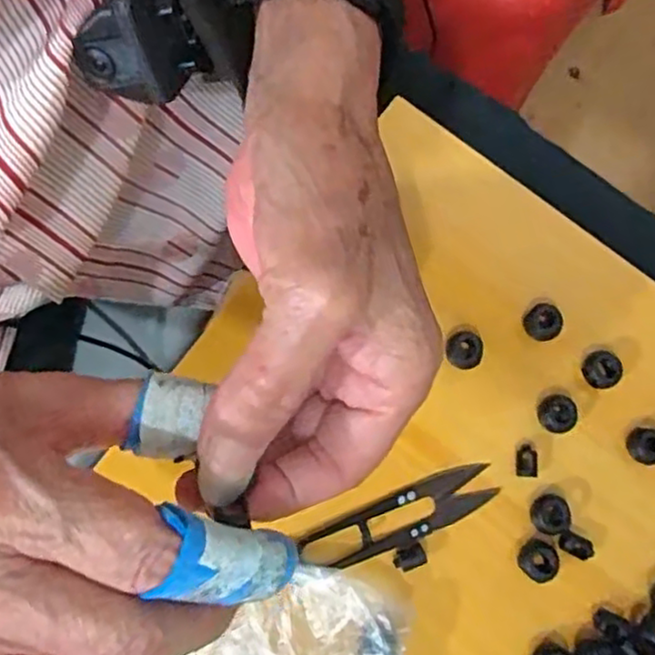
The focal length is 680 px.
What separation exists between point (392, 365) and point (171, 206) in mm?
183

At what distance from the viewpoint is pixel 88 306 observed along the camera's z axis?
0.440 metres

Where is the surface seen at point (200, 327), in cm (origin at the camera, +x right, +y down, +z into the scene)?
(-8.3, 0.0, 44.9)

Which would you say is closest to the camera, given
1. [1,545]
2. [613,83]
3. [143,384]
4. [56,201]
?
[1,545]

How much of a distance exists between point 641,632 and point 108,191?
0.972 ft

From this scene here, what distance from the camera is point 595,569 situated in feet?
1.026

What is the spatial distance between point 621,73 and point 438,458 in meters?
0.872

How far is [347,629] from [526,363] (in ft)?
0.481

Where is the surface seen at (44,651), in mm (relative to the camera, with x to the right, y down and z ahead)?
(-65, 74, 156)

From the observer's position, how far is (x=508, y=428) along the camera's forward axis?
0.324 m

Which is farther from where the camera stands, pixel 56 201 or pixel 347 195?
pixel 56 201

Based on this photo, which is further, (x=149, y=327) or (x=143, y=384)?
(x=149, y=327)

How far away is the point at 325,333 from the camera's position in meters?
0.166

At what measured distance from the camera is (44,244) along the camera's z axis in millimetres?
264

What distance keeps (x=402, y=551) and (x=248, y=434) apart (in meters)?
0.153

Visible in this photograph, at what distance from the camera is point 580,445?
1.052 ft

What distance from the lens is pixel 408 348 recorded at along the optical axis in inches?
7.37

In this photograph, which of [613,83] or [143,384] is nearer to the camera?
[143,384]

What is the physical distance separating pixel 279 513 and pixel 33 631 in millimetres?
70

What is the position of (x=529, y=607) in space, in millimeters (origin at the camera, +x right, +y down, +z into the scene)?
(91, 126, 309)

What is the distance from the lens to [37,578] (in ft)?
0.509

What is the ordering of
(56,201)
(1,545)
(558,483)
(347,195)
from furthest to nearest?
(558,483), (56,201), (347,195), (1,545)

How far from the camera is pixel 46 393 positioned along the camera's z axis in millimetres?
191
